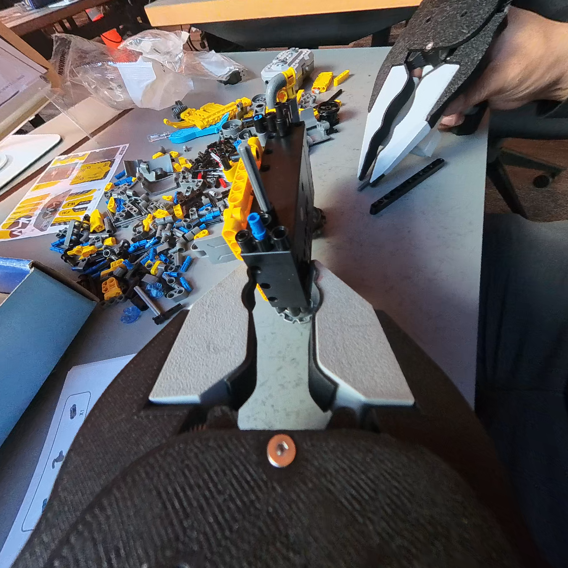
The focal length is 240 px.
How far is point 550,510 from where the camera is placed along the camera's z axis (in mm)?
176

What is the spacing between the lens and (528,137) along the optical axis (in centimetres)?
68.0

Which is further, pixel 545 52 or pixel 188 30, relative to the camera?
pixel 188 30

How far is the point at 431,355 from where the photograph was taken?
0.518 ft

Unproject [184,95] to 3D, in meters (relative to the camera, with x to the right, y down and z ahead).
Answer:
(-0.181, -0.343, 0.433)

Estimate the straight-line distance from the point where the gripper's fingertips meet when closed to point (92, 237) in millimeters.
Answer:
240

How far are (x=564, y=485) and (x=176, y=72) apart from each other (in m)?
0.687

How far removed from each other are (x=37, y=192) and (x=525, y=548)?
1.718 ft

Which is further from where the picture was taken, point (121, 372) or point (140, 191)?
point (140, 191)

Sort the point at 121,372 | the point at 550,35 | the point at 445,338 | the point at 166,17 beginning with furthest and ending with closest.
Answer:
1. the point at 166,17
2. the point at 550,35
3. the point at 445,338
4. the point at 121,372

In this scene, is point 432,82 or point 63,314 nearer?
point 63,314

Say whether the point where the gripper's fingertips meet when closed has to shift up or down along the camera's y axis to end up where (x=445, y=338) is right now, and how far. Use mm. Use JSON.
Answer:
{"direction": "down", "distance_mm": 52}

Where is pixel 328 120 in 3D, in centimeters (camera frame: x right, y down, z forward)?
(6.0, -22.1, 32.2)

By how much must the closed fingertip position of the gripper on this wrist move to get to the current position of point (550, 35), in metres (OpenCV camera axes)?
(0.220, -0.190, 0.044)

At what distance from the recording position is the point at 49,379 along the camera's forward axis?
183 mm

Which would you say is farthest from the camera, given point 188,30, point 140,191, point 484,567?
point 188,30

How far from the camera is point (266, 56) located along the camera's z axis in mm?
517

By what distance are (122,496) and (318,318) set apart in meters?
0.068

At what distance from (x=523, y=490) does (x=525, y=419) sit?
0.193ft

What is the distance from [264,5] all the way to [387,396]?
71.8 cm

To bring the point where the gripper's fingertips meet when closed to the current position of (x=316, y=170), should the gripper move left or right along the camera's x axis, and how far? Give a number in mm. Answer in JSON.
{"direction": "right", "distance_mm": 38}

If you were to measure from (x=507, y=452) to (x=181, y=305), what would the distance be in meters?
0.312

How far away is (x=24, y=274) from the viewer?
0.572 feet

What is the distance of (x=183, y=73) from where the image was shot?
42.2 cm

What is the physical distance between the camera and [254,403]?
0.156 m

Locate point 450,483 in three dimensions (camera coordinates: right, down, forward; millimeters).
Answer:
(32, 38, 46)

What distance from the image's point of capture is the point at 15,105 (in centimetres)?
32.5
